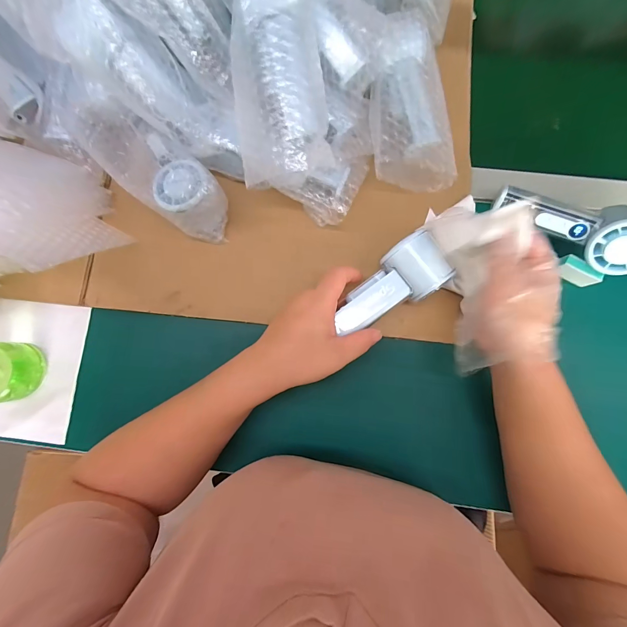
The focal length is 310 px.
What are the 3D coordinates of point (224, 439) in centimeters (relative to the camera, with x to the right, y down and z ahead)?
(-9.0, 12.9, 31.8)

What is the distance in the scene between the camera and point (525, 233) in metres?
0.267

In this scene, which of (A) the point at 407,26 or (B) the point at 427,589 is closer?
(B) the point at 427,589

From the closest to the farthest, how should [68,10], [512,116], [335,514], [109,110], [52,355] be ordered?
[335,514] → [68,10] → [109,110] → [52,355] → [512,116]

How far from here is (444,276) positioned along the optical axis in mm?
306

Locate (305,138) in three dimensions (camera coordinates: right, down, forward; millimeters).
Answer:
(-7, -156, 278)

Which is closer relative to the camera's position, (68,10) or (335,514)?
(335,514)

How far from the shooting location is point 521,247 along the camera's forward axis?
10.65 inches

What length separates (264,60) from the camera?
267 millimetres

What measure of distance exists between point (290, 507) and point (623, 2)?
55.84 inches

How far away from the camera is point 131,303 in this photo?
360 millimetres

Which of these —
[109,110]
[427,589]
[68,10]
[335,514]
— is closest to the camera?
[427,589]

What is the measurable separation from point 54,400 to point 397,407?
0.402 m

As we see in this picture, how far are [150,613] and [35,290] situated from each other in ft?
1.152

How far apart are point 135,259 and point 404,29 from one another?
0.388m

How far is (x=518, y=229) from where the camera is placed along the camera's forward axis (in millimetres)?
263

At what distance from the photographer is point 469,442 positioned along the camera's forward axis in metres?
0.350

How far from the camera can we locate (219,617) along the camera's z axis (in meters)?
0.164

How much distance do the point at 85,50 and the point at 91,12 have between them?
0.101ft

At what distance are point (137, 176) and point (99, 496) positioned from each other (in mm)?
307

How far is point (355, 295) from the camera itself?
0.319 meters

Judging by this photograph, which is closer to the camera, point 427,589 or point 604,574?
point 427,589

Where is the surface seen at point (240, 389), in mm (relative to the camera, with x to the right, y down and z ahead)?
(-65, 67, 278)
